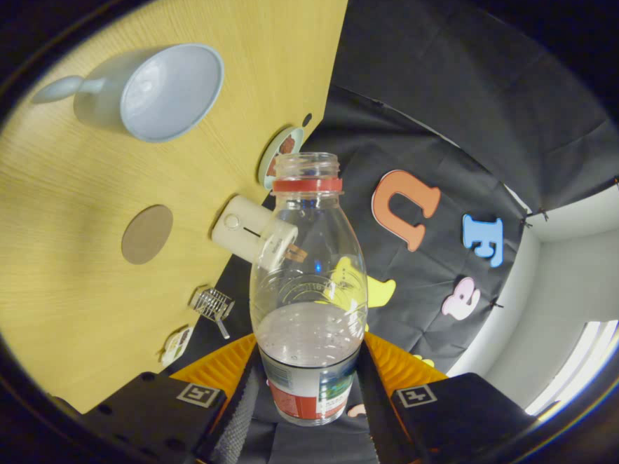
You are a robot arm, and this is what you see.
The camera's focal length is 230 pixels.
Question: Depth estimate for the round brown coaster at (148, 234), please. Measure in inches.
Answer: 11

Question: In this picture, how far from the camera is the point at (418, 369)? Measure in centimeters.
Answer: 8

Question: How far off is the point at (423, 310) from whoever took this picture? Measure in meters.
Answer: 0.90

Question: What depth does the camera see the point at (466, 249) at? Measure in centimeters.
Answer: 96

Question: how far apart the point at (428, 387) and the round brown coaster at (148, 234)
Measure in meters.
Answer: 0.35

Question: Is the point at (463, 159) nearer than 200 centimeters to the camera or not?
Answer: yes

